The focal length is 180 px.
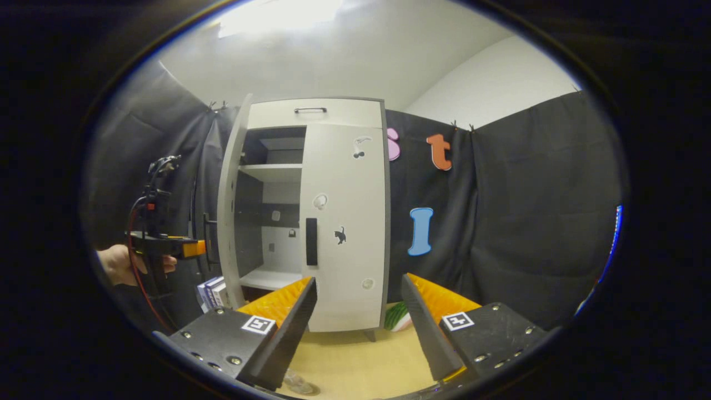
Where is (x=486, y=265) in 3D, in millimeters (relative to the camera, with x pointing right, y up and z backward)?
(858, -457, -878)

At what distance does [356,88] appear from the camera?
6.017 feet

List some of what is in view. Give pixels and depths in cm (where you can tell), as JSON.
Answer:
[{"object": "bottle", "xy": [297, 383]}, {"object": "white cabinet", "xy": [316, 114], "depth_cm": 53.9}, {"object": "wooden table", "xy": [361, 356]}]

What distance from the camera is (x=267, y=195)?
747 millimetres

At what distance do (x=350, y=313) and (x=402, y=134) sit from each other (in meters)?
1.055

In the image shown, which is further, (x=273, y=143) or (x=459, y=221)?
(x=459, y=221)

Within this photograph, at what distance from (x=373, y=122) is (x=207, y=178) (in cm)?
83.6

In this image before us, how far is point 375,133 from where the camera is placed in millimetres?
555

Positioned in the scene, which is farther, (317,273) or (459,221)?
(459,221)

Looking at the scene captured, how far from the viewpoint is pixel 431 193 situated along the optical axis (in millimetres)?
990

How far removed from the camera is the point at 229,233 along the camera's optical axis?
41.9 centimetres

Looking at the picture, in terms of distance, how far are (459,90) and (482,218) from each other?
1413 millimetres

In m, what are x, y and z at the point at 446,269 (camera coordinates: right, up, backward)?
(0.590, -0.483, -0.987)

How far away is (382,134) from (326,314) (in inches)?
28.09

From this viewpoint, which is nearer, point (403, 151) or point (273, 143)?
point (273, 143)

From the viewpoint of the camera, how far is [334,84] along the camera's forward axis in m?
1.754

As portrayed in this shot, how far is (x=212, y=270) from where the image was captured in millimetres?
607

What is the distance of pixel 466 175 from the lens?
103.7 centimetres
